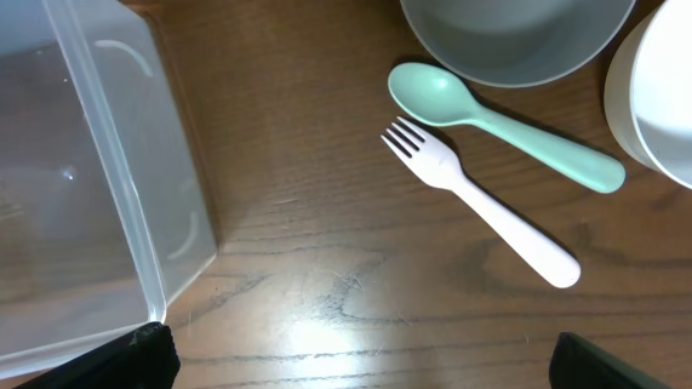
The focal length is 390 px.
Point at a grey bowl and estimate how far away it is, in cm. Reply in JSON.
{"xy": [513, 43], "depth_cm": 23.6}
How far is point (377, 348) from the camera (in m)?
0.278
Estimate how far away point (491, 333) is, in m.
0.272
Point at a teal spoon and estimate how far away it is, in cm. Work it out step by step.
Location: (429, 92)
Opposite edges: (390, 74), (618, 188)
Size in the image = √((618 − 390)² + (188 − 74)²) = 255 px
True size ≈ 16.0 cm
Depth = focal length × true size / size in the image = 390 × 16.0 / 255 = 24.5 cm
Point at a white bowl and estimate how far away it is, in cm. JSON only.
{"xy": [678, 79], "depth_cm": 23.7}
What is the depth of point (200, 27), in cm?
24.3
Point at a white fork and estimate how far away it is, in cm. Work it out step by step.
Location: (427, 156)
Opposite edges: (395, 129), (575, 283)
Size in the image = √((575 − 395)² + (283 − 129)²) = 237 px
True size ≈ 15.6 cm
Depth = focal length × true size / size in the image = 390 × 15.6 / 237 = 25.7 cm
